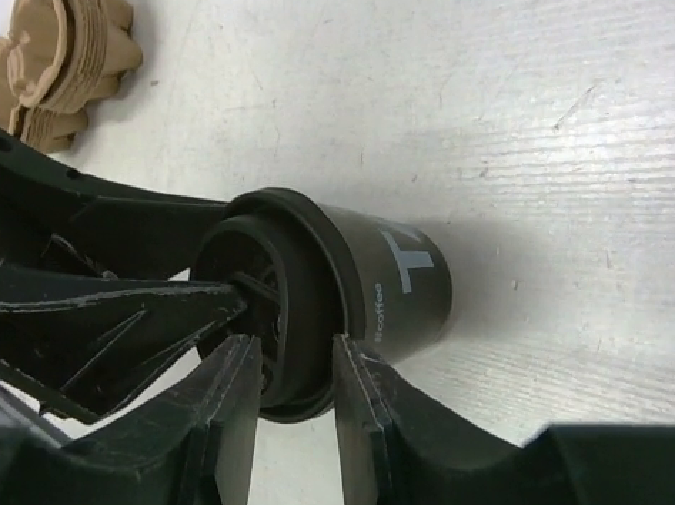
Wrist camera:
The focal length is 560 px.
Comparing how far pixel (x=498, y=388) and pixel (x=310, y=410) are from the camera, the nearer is pixel (x=310, y=410).
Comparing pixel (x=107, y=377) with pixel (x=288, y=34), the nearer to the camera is pixel (x=107, y=377).
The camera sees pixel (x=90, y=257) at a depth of 25 cm.
